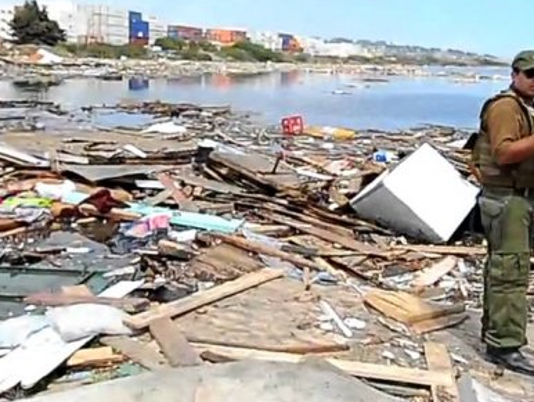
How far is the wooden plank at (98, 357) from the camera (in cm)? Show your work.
Opposite edges: (65, 361), (124, 356)
Physical size: about 32.1 cm
Apparent size = sqrt((124 - 65)^2 + (361 - 356)^2) = 59 px
Focal length: about 780 px
Distance from the camera = focal length * physical size / apparent size = 780 * 32.1 / 59 = 424.4 cm
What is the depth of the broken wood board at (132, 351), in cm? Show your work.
Opposite edges: (103, 337), (161, 368)
Physical size: about 36.9 cm
Apparent size = sqrt((161 - 103)^2 + (368 - 337)^2) = 66 px
Distance from the camera = focal length * physical size / apparent size = 780 * 36.9 / 66 = 436.1 cm
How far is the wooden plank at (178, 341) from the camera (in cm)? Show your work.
Opposite edges: (155, 319), (191, 365)
Physical size: about 33.0 cm
Apparent size = sqrt((191 - 155)^2 + (365 - 319)^2) = 58 px
Distance from the camera = focal length * physical size / apparent size = 780 * 33.0 / 58 = 443.8 cm
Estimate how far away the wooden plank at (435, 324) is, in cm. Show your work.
Opposite edges: (409, 331), (469, 315)
Physical size: about 41.3 cm
Apparent size = sqrt((469 - 409)^2 + (331 - 315)^2) = 62 px
Distance from the camera = focal length * physical size / apparent size = 780 * 41.3 / 62 = 519.6 cm
